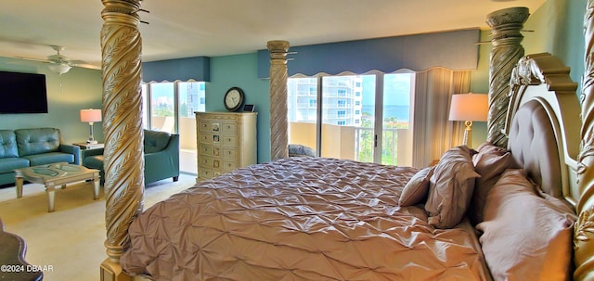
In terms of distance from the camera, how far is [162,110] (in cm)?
676

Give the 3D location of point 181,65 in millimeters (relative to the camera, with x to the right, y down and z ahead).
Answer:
(-2260, -1471, 6008)

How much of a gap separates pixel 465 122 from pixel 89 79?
752cm

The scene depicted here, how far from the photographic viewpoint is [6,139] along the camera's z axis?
17.5ft

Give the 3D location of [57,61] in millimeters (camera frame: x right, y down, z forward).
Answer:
(-3860, -1269, 4941)

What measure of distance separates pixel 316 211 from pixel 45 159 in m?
5.72

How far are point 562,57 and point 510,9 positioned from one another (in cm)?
75

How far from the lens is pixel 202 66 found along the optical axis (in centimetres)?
572

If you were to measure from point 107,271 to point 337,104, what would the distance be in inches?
143

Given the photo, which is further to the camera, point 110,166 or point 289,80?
point 289,80

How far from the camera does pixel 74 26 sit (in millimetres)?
3557

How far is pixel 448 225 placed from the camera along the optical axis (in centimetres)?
150

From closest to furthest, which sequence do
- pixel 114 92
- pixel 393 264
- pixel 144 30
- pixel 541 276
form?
1. pixel 541 276
2. pixel 393 264
3. pixel 114 92
4. pixel 144 30

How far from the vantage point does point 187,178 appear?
5824 millimetres

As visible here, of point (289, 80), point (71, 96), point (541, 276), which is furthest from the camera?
point (71, 96)

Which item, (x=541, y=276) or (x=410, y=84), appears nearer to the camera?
(x=541, y=276)

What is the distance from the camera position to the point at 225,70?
18.5 ft

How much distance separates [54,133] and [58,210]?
2790 mm

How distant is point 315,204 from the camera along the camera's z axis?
1.84m

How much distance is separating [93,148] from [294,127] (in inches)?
152

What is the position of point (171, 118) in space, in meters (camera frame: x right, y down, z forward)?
(-2.74, -0.48, 6.68)

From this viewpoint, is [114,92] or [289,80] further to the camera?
[289,80]

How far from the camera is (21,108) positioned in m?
5.81
